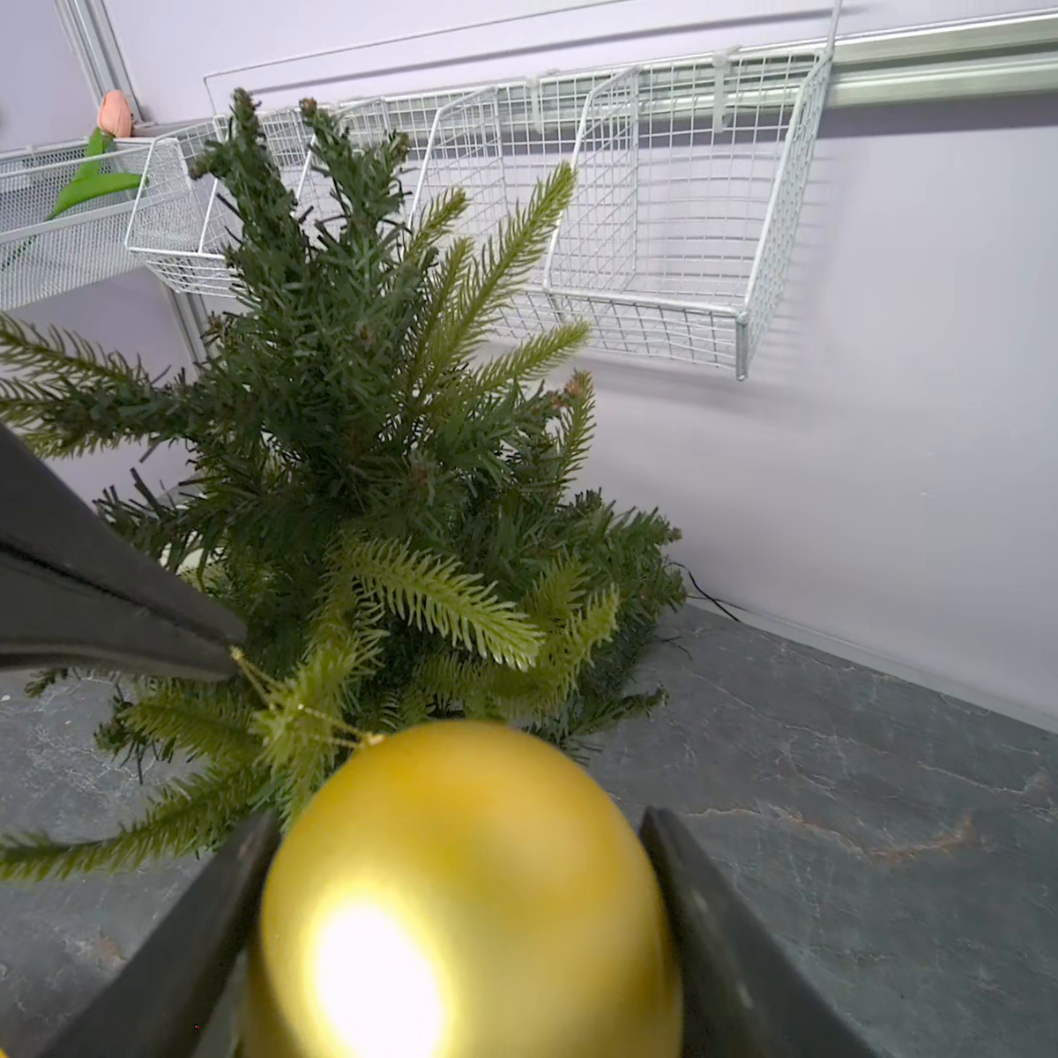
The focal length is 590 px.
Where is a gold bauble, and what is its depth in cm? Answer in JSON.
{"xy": [466, 927], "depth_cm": 6.6}
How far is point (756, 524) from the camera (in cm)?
50.8
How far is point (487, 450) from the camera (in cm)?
20.9
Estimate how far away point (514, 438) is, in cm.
20.4
